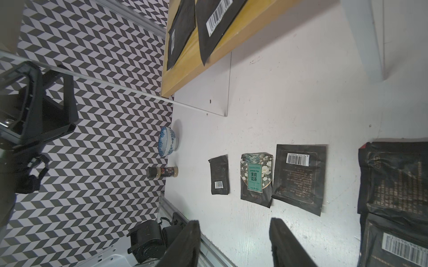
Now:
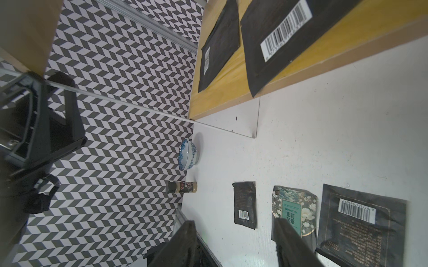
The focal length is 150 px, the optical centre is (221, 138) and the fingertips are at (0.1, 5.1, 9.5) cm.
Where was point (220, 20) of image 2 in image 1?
[182, 5]
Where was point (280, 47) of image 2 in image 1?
[217, 25]
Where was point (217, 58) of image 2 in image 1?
[180, 38]
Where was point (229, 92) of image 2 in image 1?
[189, 65]
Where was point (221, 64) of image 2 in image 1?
[183, 43]
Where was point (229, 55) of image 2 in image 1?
[188, 34]
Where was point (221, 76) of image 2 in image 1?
[183, 54]
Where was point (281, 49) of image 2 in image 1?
[218, 26]
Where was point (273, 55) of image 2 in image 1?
[213, 31]
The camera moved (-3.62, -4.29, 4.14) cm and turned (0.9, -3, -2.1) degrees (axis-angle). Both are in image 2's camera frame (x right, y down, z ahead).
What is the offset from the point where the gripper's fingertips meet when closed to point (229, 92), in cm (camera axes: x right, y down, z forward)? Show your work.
Match in image 1: (189, 65)
Lens distortion: small
Without the rotation = (189, 65) rotated by (-0.9, 3, 2.1) degrees = (200, 68)
Shift in x = 200 - 229 = -29 px
Pixels from centre = 200 - 221 = -21 px
Depth = (focal length * move right - pixels from centre * move ahead) / shift = (150 * (-3.62) - (-21) * 4.14) / (-29) = (-543 - (-86.94)) / (-29) = -456.06 / (-29) = 15.7 cm
Right of the camera: about 0.8 cm
Down from the camera: about -4.5 cm
From the fingertips = (right, down, depth) - fingertips = (0.8, -4.5, 15.7) - (0.1, 5.1, 9.5) = (0.7, -9.6, 6.2) cm
Would closing now pinch that exact spot? no
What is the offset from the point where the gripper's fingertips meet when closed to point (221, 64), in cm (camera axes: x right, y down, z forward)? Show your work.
Match in image 1: (183, 43)
Lens distortion: small
Without the rotation = (183, 43) rotated by (-0.9, 3, 2.1) degrees = (195, 46)
Shift in x = 195 - 221 = -26 px
Pixels from centre = 195 - 221 = -26 px
Depth = (focal length * move right - pixels from centre * move ahead) / shift = (150 * (-3.62) - (-26) * 4.14) / (-26) = (-543 - (-107.64)) / (-26) = -435.36 / (-26) = 16.7 cm
Right of the camera: about 0.0 cm
Down from the camera: about -7.8 cm
From the fingertips = (right, down, depth) - fingertips = (0.0, -7.8, 16.7) - (0.1, 5.1, 9.5) = (-0.1, -12.9, 7.2) cm
Would closing now pinch that exact spot? no
